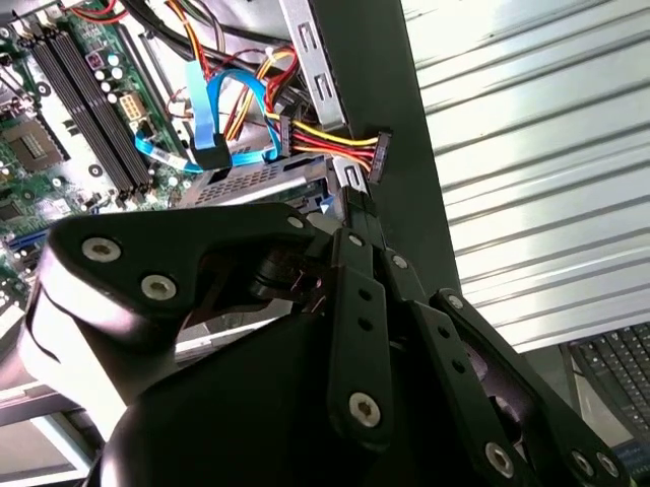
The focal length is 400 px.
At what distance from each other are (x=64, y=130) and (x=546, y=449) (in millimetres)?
401

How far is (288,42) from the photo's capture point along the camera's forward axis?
31.8cm

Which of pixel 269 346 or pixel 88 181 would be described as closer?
pixel 269 346

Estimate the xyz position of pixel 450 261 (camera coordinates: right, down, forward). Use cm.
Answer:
(7.3, 1.1, 23.2)

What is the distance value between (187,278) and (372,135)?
0.140 m

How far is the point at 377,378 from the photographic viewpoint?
2.83 inches

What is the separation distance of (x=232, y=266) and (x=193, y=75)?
0.095 m

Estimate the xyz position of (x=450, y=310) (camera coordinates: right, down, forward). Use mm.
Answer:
(37, 20, 117)

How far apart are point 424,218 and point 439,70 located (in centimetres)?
18.8

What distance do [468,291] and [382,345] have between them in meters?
0.411

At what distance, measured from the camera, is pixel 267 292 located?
0.112 m

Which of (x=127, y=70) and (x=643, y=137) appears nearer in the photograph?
(x=127, y=70)

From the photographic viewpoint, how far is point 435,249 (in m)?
0.228

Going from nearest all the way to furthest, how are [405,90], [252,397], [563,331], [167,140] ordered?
[252,397] < [405,90] < [167,140] < [563,331]

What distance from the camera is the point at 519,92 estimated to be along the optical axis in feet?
1.155

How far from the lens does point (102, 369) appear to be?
0.217 ft

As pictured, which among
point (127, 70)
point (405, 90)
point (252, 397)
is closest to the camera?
point (252, 397)

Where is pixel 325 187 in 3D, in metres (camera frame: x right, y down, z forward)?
(0.001, -0.032, 0.236)

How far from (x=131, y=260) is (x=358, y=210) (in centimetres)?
9.2

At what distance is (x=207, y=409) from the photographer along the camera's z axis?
60mm

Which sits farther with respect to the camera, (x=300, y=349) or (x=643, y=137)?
(x=643, y=137)

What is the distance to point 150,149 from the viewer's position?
30.5 cm

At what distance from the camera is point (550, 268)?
446mm
